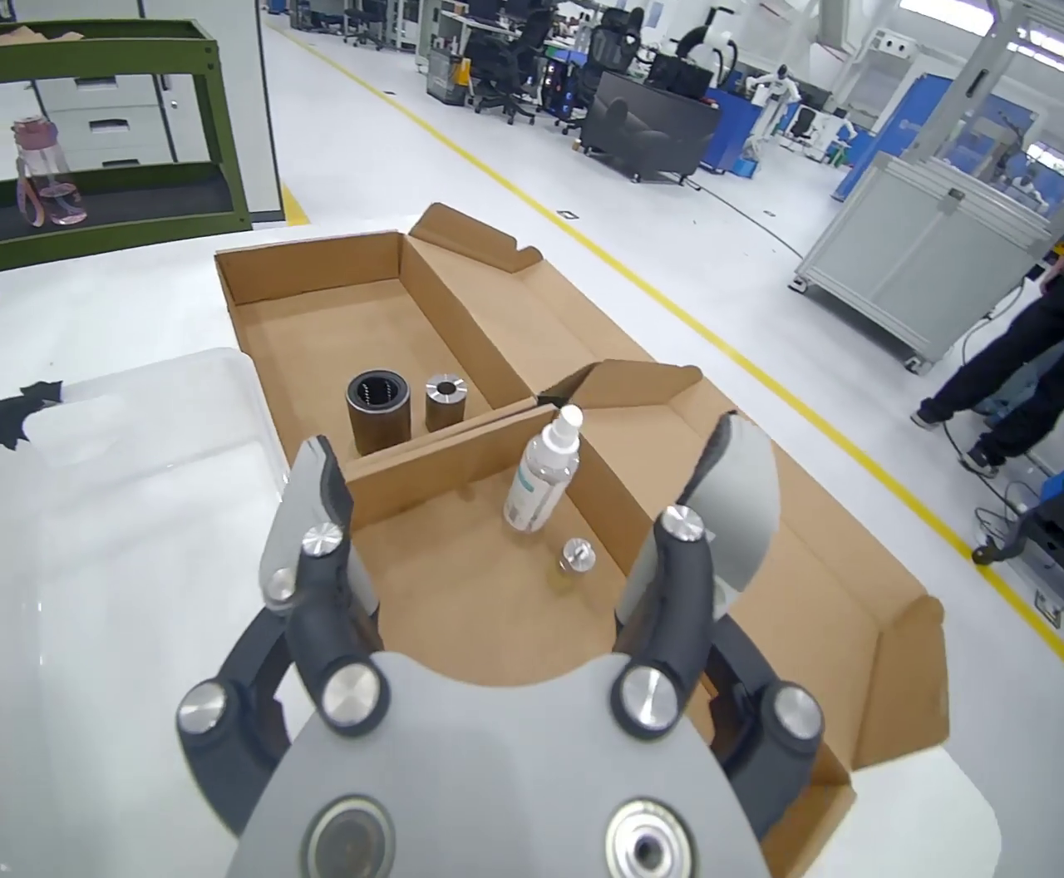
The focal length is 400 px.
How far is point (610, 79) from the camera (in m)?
3.10
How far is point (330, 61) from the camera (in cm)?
395.8
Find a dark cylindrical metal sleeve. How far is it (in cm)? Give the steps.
Position in the image: (378, 397)
Endpoints: (349, 417), (409, 404)
Apparent span = sqrt((409 - 349)^2 + (417 - 404)^2) = 61 px
True span: about 4.9 cm
Distance from the camera = focal length * true span / apparent span = 400 * 4.9 / 61 = 32.1 cm
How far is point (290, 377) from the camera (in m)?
0.41
